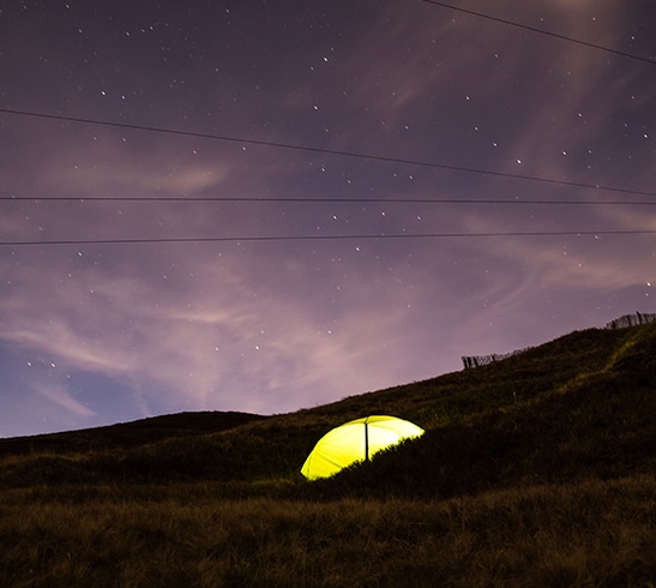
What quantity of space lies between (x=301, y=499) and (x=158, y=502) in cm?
296

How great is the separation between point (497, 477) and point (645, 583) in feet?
26.0

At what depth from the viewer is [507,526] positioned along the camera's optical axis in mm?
6180

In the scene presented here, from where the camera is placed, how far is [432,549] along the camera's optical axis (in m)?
5.51

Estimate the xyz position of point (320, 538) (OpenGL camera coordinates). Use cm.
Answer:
(-7, -274, -620)

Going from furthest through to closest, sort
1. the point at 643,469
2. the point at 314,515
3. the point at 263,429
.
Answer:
the point at 263,429, the point at 643,469, the point at 314,515

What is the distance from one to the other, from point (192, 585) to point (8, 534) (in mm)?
2973

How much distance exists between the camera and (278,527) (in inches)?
267

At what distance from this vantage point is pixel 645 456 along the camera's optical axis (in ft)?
34.2

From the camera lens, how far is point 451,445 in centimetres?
1433

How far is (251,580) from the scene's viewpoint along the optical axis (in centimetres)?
473

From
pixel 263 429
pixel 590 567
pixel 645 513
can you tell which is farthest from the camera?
pixel 263 429

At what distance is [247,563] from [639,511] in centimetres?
422

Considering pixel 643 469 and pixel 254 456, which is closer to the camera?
pixel 643 469

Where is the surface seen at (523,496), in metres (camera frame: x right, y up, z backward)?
(2.77, -2.87, -7.66)

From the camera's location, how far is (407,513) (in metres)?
7.45

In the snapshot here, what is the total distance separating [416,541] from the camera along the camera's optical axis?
5.98 metres

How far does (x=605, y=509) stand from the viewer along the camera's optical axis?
6.24 m

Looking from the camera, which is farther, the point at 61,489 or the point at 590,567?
the point at 61,489

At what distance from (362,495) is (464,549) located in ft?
21.5

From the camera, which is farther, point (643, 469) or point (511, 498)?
point (643, 469)

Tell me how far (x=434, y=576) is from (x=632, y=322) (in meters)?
51.3

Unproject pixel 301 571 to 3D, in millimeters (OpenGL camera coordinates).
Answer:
(-231, -2496, -4963)
